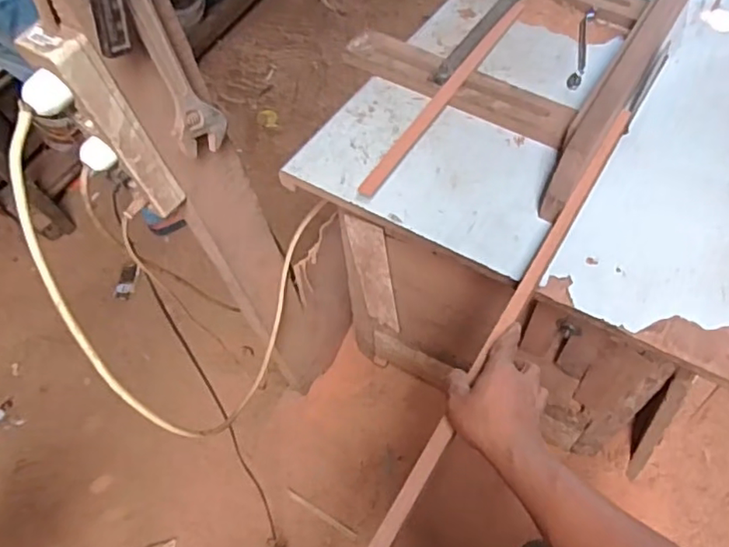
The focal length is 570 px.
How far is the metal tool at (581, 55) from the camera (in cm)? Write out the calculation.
Edge pixels: (590, 9), (572, 91)
Real size across the line of sight ~ 14.1 cm
Size in the image = sqrt((590 - 572)**2 + (91 - 9)**2) = 84 px
Depth = focal length * real size / size in the image = 570 * 14.1 / 84 = 95.7 cm
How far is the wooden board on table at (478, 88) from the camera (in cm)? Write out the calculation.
Edge pixels: (349, 43), (566, 130)
Real size across the line of sight ~ 37.2 cm
Size in the image = sqrt((566 - 349)**2 + (130 - 43)**2) = 234 px
Depth = focal length * real size / size in the image = 570 * 37.2 / 234 = 90.6 cm
